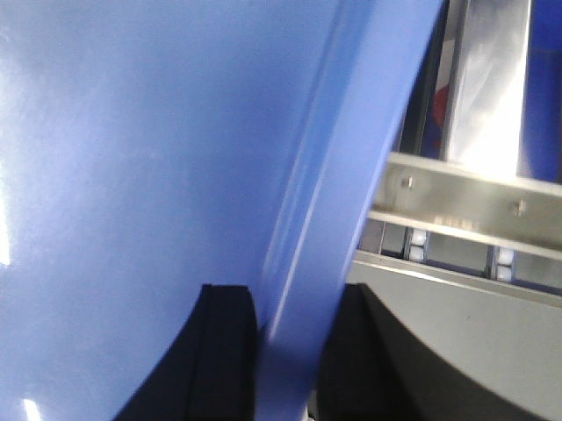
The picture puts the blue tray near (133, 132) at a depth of one hundred thirty-nine millimetres.
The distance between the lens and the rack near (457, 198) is two hundred twenty-eight millimetres.
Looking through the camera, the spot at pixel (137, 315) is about one hundred fifty millimetres away.
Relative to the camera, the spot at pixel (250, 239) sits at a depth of one hundred forty-seven millimetres.
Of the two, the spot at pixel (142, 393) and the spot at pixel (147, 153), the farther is the spot at pixel (147, 153).
